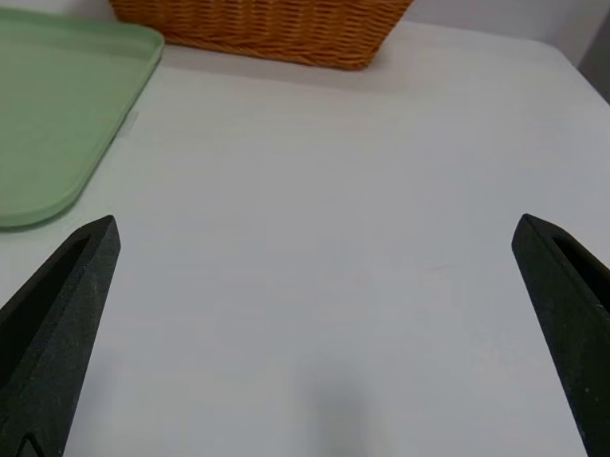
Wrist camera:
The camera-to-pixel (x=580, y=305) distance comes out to 9.5cm.
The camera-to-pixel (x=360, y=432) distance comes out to 19.8cm.
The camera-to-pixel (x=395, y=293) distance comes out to 26.1cm.
